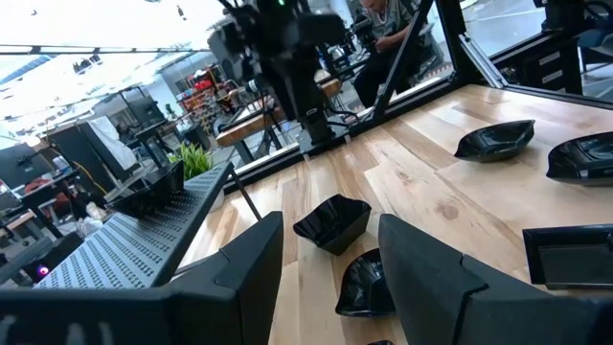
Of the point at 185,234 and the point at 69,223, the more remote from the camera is the point at 69,223.
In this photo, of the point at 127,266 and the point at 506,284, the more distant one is the point at 127,266.
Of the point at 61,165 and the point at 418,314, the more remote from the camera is the point at 61,165.
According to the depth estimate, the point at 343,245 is 0.379 metres from the camera.
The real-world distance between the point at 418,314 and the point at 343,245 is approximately 0.305 metres.
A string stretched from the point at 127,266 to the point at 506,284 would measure 0.332 metres.
